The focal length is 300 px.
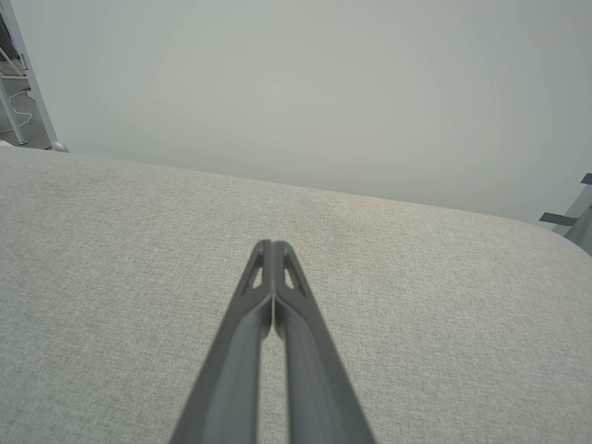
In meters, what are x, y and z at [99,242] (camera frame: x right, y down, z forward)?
(-0.193, 0.020, 0.276)

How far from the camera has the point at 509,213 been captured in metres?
0.602

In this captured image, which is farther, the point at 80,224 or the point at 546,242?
the point at 546,242

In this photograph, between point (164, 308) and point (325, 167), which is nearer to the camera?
point (164, 308)

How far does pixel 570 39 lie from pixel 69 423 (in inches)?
26.76

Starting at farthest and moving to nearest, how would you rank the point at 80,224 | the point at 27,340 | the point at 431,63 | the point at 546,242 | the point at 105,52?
the point at 105,52 > the point at 431,63 > the point at 546,242 > the point at 80,224 > the point at 27,340

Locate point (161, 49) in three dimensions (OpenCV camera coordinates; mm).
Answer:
(-244, -315, 518)

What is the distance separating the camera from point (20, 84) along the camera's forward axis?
1.594 m

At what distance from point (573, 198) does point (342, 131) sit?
0.418 metres

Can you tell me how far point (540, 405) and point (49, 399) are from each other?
33.8cm

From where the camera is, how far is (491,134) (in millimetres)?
521

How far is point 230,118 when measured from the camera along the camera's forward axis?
22.64 inches

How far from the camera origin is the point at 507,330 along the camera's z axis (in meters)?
0.279

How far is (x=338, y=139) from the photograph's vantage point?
1.849 ft

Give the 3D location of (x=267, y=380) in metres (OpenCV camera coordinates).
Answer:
(-0.020, 0.109, 0.208)

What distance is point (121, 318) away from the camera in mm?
218

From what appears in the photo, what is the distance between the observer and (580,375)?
257mm

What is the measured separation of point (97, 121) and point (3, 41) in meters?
1.910

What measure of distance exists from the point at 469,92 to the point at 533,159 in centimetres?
16.4

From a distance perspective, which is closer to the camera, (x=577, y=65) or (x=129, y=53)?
(x=577, y=65)

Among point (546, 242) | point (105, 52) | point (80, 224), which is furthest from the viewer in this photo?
point (105, 52)

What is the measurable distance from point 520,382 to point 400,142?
405 mm

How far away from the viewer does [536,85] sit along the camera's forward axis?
0.469 m
